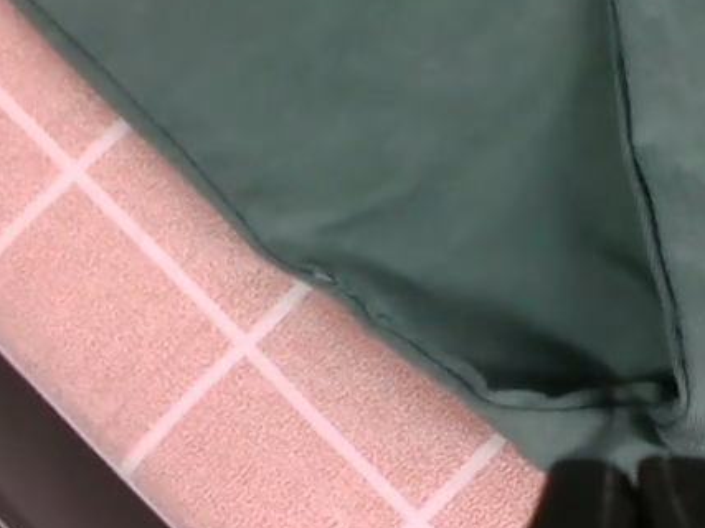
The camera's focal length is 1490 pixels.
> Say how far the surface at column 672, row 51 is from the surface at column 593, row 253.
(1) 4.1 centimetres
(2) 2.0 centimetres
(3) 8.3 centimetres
1
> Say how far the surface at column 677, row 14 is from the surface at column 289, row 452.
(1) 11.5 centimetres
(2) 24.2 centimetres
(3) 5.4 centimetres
1
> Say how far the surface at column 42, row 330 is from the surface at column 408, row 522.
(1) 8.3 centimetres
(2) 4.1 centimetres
1
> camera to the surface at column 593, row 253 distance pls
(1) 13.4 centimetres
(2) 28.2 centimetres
2
